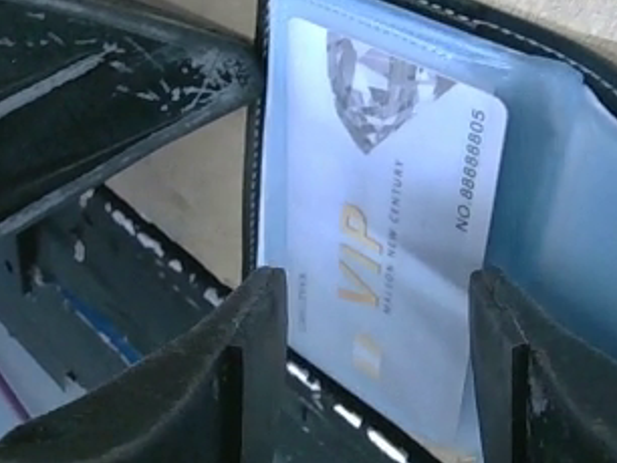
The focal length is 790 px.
Operator: Would you say the point at x=313, y=256 or the point at x=172, y=280 is farther from the camera? Tell me briefly.
Robot: Looks like the point at x=172, y=280.
Operator: The point at x=478, y=139 and the point at x=83, y=109: which of them is farther from the lens? Tell me briefly.
Robot: The point at x=83, y=109 sits farther back.
Operator: Say whether the point at x=152, y=1 is located less than 10cm from the camera that shot this. Return a boolean.
Robot: False
Operator: Can you estimate how far the point at x=83, y=109 is from the point at x=406, y=329? Tell me briefly.
Robot: It's about 8.5cm.
